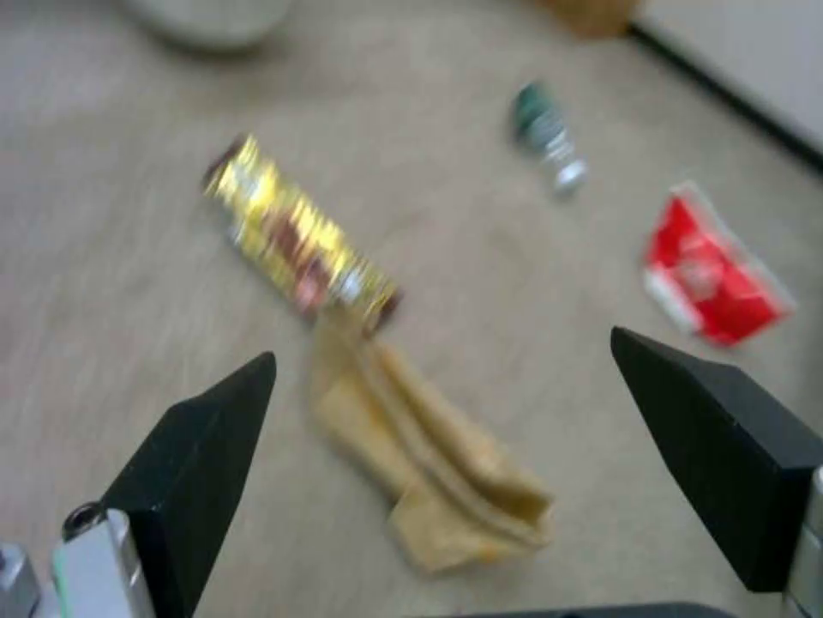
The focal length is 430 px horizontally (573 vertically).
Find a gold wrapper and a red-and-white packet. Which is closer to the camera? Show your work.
Gold wrapper: pixel (297, 235), depth ≈ 39.4 cm
Red-and-white packet: pixel (711, 279), depth ≈ 51.7 cm
Depths: 39.4 < 51.7
Closer to the camera: gold wrapper
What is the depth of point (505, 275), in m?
0.48
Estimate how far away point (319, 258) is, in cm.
38.7
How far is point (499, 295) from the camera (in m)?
0.46
